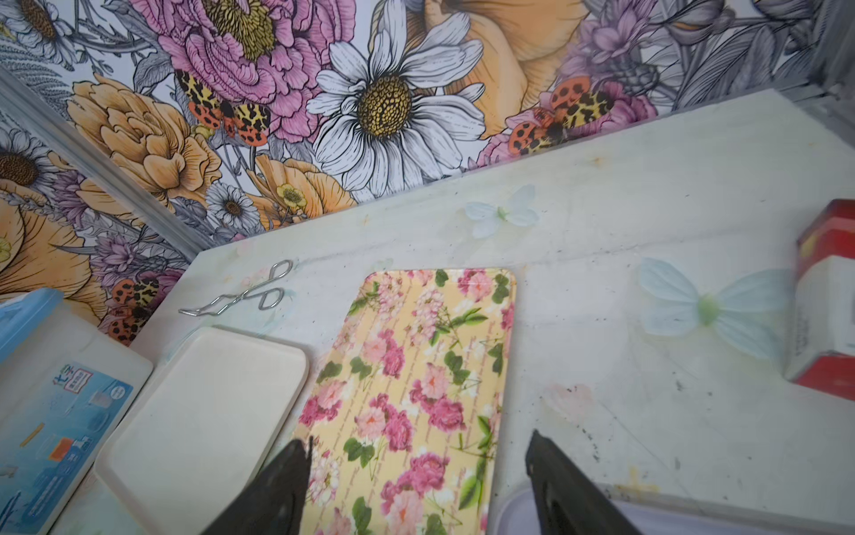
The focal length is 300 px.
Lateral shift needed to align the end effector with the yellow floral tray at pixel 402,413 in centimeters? Left 1.9 centimetres
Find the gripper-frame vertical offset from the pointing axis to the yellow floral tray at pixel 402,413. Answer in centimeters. Down 15.8 centimetres
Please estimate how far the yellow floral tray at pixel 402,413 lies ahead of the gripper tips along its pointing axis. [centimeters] Roughly 15.1 centimetres
